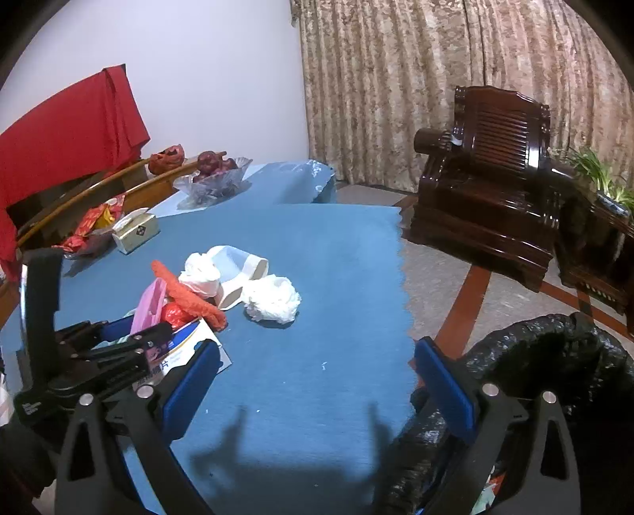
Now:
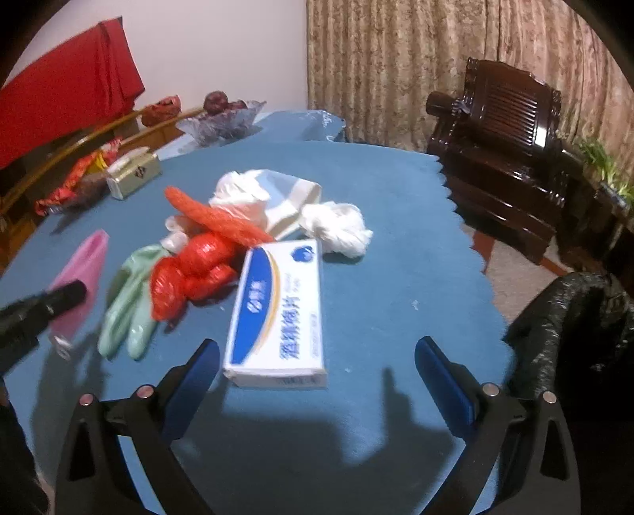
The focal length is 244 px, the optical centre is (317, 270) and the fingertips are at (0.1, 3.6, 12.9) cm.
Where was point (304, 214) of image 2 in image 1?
[243, 290]
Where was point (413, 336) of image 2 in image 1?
[315, 392]
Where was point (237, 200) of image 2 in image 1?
[195, 280]
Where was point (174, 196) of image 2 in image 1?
[156, 269]
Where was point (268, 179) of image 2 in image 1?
[227, 255]
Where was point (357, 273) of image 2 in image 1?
[284, 337]
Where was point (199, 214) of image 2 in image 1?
[168, 289]
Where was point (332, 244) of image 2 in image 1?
[262, 314]
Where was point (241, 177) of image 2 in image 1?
[201, 258]
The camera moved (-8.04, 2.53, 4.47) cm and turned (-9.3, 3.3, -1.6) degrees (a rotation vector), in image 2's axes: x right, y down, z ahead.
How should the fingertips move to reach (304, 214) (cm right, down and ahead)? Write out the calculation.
Match in image 1: (243, 290)
Lens distortion: small
With the camera's turn undone = (243, 290) rotated by (9.3, -3.3, 1.6) degrees = (227, 248)
Disparity in x = 227 − 304 = -77 px
Pixels from centre = 227 − 317 = -90 px
Depth = (focal length × move right − pixels from centre × move ahead) ÷ disparity = (244 × (-8.04) − (-90) × 4.47) ÷ (-77) = (-1961.76 − (-402.3)) ÷ (-77) = -1559.46 ÷ (-77) = 20.3 cm
Right of the camera = (x − centre x) × depth ÷ focal length = (304 − 317) × 20.3 ÷ 244 = -1.1 cm
Down from the camera = (y − centre y) × depth ÷ focal length = (214 − 270) × 20.3 ÷ 244 = -4.7 cm
Offset = (right, down, depth) − fingertips = (-1.1, -4.7, 20.3) − (0.1, 3.6, 12.9) = (-1.2, -8.3, 7.4) cm
Between the fingers? no
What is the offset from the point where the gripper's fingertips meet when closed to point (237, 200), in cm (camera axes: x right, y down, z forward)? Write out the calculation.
Match in image 1: (195, 280)
Lens distortion: too large to triangulate
Depth ≈ 18.7 cm
Right of the camera ≈ -6.5 cm
Down from the camera ≈ -5.7 cm
Offset = (right, down, depth) − fingertips = (-6.5, -5.7, 18.7) − (0.1, 3.6, 12.9) = (-6.6, -9.3, 5.8) cm
Between the fingers? no
